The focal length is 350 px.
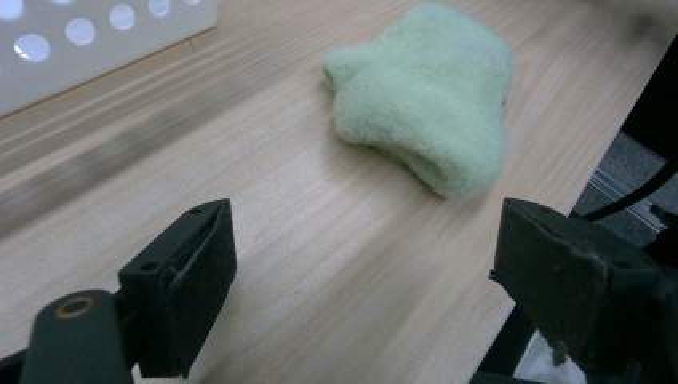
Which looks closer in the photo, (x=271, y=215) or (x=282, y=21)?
(x=271, y=215)

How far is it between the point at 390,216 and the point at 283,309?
51mm

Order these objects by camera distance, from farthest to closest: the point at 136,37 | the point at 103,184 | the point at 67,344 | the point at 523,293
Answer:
the point at 136,37
the point at 103,184
the point at 523,293
the point at 67,344

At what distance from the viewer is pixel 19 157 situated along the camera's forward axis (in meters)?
0.111

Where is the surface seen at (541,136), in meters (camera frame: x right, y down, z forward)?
(0.102, -0.027, 0.172)

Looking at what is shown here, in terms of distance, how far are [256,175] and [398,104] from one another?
5.8 cm

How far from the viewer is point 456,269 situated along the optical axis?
12.4cm

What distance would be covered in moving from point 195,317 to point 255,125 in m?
0.086

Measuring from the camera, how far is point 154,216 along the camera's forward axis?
110mm

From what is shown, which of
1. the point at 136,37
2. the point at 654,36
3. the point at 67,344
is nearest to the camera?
the point at 67,344

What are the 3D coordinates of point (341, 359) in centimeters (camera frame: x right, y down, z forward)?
(0.1, 4.9, 10.1)

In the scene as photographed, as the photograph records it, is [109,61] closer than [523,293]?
No

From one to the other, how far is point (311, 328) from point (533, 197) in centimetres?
11.1

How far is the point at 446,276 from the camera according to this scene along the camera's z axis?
12.1 centimetres

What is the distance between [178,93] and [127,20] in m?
0.030

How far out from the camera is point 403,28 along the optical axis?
0.160 m

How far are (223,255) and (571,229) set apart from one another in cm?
7.9

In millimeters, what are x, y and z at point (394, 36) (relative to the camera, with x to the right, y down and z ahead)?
(26, -71, 158)

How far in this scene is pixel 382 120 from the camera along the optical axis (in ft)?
0.418

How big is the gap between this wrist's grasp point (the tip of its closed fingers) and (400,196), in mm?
27

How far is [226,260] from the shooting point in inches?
3.39

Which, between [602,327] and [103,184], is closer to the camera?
[602,327]

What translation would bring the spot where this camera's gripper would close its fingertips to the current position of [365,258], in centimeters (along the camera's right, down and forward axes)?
(-0.1, 1.6, 0.6)

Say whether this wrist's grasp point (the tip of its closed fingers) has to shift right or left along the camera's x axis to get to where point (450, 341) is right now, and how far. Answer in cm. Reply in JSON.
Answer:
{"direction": "right", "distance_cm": 2.5}

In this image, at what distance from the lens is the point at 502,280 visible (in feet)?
0.298

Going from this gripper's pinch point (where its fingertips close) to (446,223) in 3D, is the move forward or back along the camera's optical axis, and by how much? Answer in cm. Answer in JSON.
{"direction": "forward", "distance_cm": 2.1}

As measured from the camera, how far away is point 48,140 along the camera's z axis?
0.379ft
